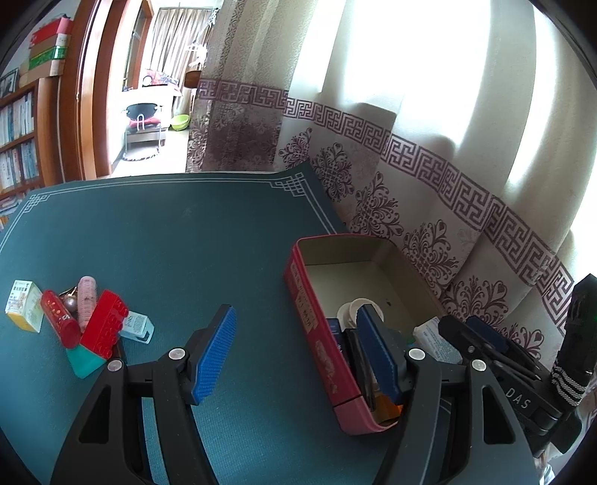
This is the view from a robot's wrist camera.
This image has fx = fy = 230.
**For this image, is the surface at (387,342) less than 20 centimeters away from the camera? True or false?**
True

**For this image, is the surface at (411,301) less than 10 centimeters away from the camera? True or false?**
False

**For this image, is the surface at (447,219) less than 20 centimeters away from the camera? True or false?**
False

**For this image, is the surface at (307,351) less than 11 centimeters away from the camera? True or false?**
False

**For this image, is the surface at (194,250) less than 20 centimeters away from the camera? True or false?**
False

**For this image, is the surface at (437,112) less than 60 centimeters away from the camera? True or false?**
True

